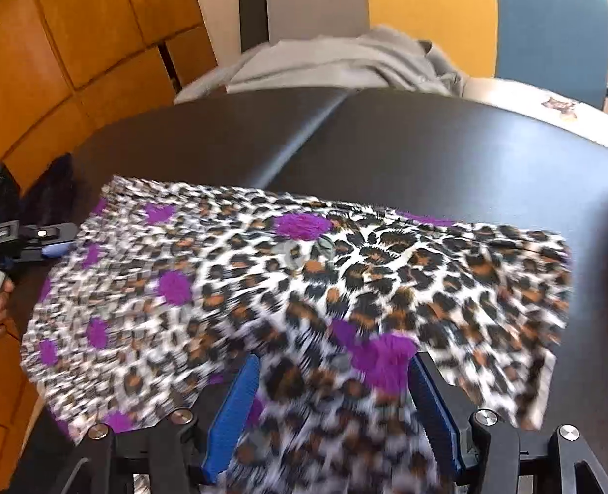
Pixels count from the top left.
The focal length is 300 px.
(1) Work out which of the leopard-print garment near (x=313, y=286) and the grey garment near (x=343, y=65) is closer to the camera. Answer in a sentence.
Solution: That's the leopard-print garment.
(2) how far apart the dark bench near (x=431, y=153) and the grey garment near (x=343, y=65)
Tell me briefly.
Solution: roughly 49.3 centimetres
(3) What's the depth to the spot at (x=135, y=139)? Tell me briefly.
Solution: Roughly 50.9 centimetres from the viewpoint.
